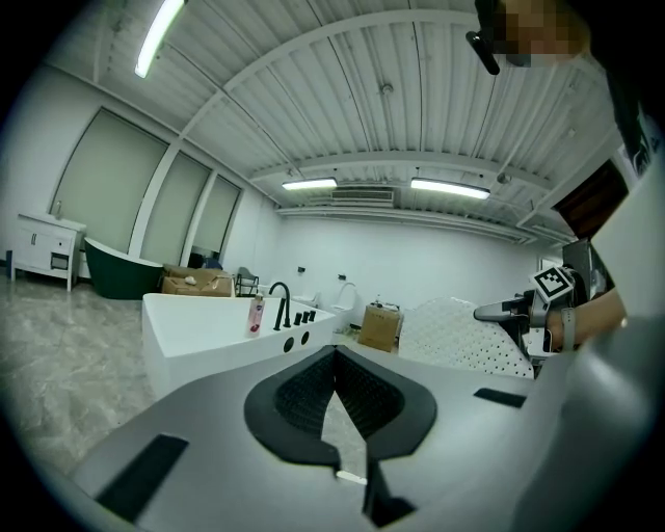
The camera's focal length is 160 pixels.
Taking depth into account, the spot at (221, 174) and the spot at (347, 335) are 4.40m apart.
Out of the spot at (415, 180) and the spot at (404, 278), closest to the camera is the spot at (415, 180).
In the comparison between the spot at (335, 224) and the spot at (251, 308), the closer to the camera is the spot at (251, 308).
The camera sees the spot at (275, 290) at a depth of 3.86m.
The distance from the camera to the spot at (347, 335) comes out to 2.90m.
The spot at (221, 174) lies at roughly 2.75m from the camera.
